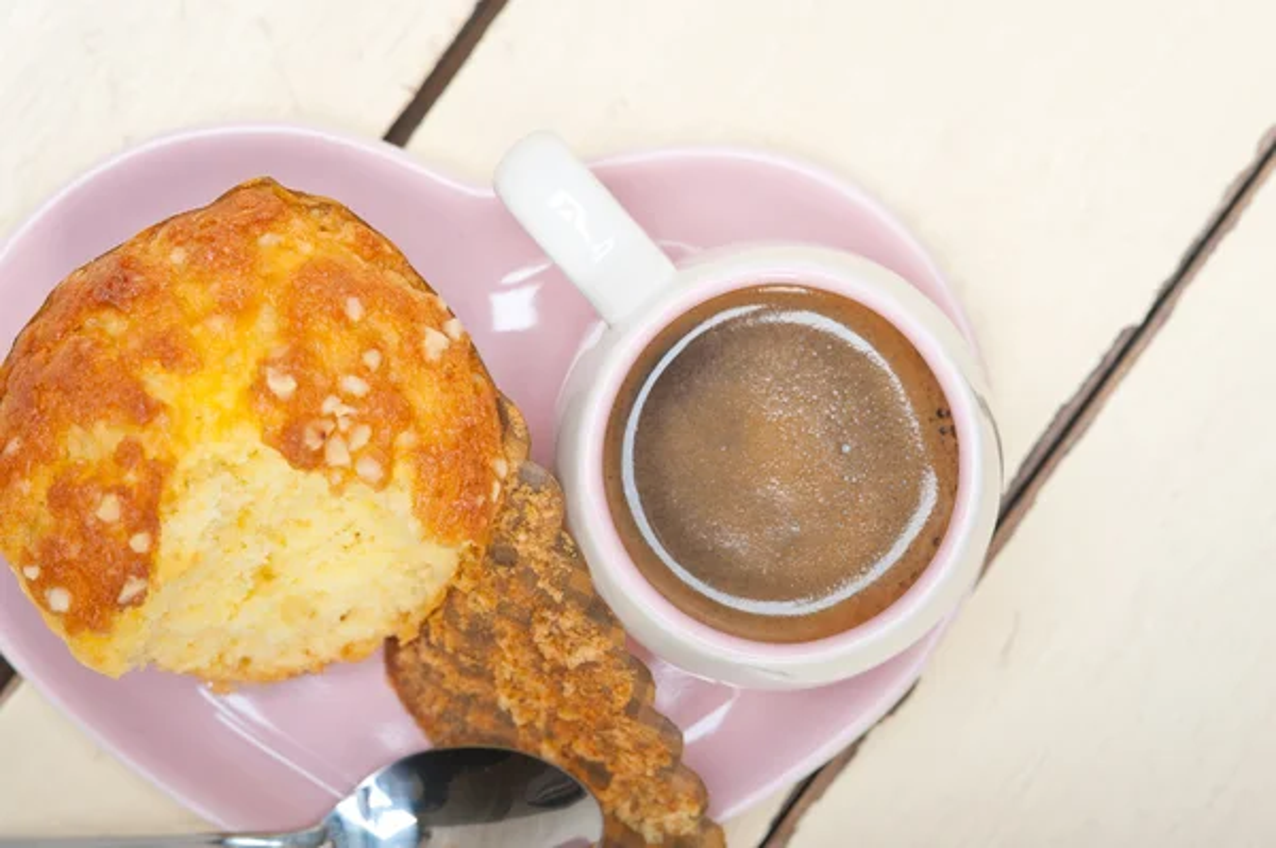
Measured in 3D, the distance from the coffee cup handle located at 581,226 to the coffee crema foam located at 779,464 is 0.046 m.
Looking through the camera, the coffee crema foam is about 0.271 m away.
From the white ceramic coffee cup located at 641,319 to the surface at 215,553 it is 0.067 m.
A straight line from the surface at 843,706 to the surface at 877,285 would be 0.066 m long.
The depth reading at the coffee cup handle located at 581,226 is 0.255 m.
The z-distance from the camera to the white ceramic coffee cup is 0.261 m.
